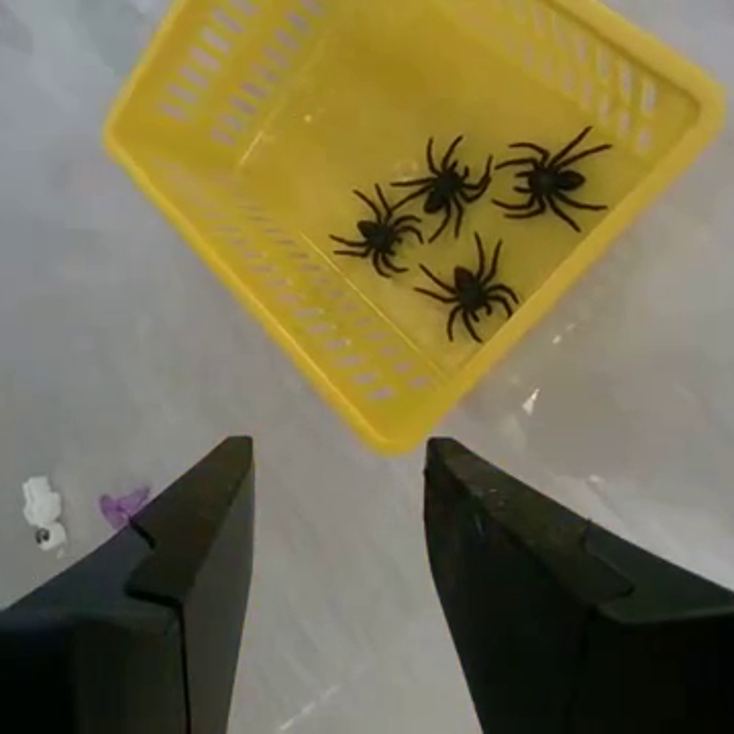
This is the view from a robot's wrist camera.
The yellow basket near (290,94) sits 0.183 meters from the gripper's fingertips.
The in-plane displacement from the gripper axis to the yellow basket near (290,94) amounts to 0.011 meters left and 0.063 meters up.
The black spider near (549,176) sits 0.136 meters from the gripper's fingertips.
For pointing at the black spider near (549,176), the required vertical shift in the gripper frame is up.
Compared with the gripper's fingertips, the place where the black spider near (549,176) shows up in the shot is higher.
